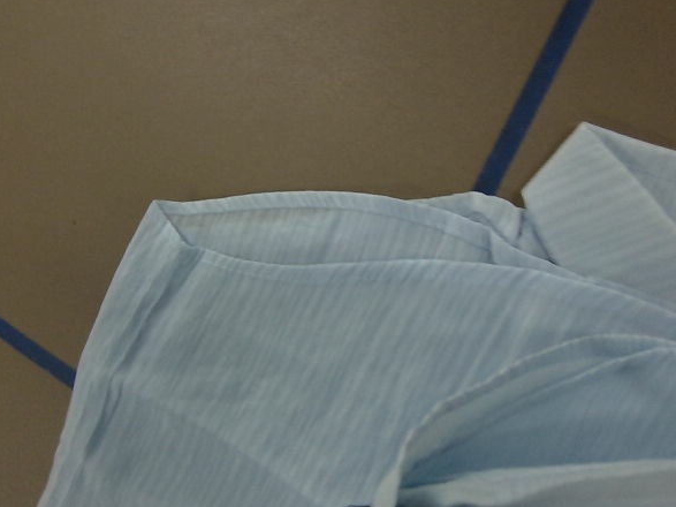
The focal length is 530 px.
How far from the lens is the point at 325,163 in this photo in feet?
0.842

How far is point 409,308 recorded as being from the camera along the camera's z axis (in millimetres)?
241

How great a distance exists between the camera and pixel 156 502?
27.2 centimetres

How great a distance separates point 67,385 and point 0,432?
2.13 inches

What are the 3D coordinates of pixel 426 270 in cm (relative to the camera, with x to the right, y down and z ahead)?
(4.0, 0.7, 24.0)

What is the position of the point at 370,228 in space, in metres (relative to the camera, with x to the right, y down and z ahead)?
(0.015, -0.012, 0.248)

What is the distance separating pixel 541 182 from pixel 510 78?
4.8 centimetres

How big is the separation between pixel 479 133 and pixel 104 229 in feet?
0.657

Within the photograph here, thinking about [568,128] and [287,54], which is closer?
[568,128]

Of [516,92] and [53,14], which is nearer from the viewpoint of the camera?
[516,92]

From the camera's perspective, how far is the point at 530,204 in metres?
0.225

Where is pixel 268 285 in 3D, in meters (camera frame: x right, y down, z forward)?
(-0.034, 0.016, 0.261)

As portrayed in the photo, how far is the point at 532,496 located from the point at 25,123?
321mm

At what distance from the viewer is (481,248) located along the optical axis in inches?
9.15

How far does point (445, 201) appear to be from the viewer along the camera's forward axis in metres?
0.238

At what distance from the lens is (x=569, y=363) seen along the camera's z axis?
0.717ft

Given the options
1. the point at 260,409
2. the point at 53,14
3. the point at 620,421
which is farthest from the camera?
the point at 53,14

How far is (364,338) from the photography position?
0.811 feet

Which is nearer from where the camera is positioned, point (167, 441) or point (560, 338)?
point (560, 338)

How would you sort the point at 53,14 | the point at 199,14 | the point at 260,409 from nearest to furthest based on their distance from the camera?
the point at 260,409 → the point at 199,14 → the point at 53,14

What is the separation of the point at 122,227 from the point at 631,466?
10.16 inches

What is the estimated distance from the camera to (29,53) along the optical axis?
308 millimetres

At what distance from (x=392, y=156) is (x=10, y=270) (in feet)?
0.745
